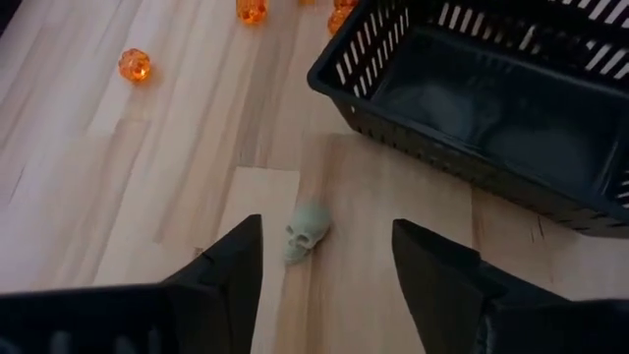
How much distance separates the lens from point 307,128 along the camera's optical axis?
196mm

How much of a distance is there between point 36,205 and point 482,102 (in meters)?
0.288

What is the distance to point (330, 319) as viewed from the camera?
15.6 cm

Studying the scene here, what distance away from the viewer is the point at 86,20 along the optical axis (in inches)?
10.62

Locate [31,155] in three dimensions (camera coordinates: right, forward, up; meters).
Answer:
(-0.203, 0.225, 0.017)

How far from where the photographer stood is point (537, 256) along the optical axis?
0.150 meters

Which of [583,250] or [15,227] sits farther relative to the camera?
[15,227]

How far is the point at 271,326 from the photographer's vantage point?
15.9 cm

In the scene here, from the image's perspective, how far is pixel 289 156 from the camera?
0.626ft

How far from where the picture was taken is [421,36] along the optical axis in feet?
0.664

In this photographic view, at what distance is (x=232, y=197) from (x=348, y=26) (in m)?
0.112

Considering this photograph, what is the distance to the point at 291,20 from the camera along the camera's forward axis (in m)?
0.230

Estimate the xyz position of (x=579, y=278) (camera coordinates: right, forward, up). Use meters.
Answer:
(0.120, 0.144, -0.045)

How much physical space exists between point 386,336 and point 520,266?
2.81 inches

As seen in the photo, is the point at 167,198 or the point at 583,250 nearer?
the point at 583,250

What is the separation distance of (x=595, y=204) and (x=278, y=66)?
0.184 meters

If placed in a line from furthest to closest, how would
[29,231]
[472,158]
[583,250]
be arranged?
1. [29,231]
2. [583,250]
3. [472,158]

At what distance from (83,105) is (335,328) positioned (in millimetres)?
237

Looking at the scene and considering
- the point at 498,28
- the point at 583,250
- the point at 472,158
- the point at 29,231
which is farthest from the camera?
the point at 29,231

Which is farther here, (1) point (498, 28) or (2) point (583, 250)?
(1) point (498, 28)

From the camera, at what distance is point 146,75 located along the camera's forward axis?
9.10 inches

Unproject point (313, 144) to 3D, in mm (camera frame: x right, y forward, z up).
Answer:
(-2, 191, 22)

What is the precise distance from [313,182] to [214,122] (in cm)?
8.0
